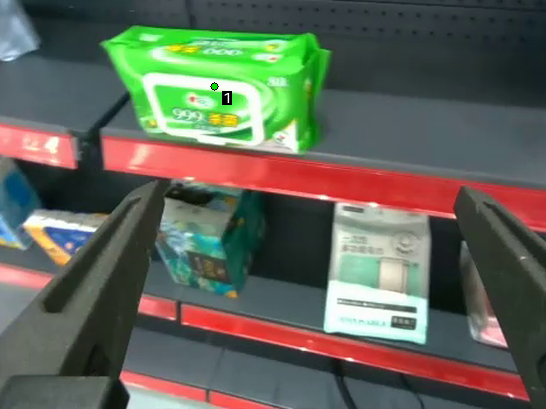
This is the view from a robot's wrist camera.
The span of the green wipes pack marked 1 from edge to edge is 104 mm.
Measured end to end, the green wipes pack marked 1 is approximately 178 mm.
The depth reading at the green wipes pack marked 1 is 331 mm.
